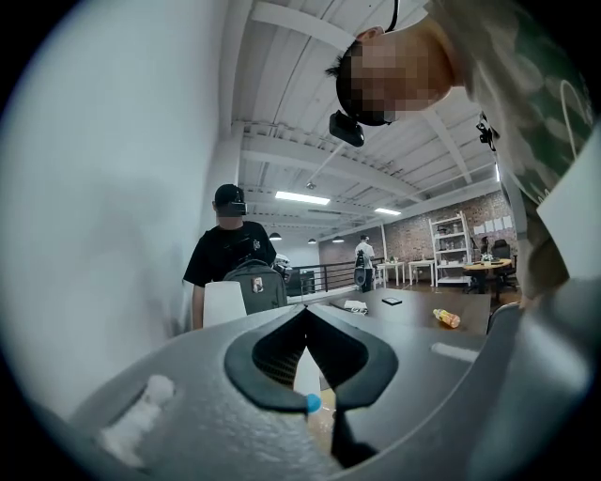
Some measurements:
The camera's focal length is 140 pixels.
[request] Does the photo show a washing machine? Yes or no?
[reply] no
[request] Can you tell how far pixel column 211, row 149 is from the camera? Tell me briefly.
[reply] Roughly 109 centimetres from the viewpoint.
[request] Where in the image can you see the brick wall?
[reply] column 412, row 236
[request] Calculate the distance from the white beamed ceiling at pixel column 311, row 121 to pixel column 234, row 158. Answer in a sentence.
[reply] I get 115 centimetres.
